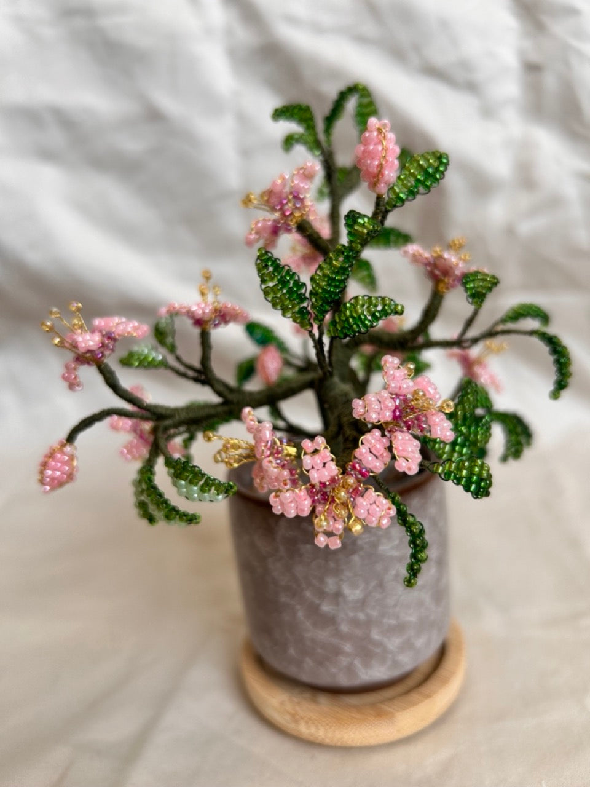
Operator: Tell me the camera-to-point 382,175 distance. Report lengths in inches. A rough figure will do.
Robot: 12 in.
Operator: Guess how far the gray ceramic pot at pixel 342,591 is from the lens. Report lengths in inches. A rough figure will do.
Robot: 13 in.
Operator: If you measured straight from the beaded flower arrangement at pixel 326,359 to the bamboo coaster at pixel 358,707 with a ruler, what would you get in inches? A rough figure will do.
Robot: 4 in.
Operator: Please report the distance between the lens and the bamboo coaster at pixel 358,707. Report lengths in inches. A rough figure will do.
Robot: 14 in.
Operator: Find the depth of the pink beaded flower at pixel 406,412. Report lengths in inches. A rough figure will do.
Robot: 12 in.
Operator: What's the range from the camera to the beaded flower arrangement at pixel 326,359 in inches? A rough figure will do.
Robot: 13 in.
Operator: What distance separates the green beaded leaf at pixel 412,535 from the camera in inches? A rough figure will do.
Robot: 12 in.
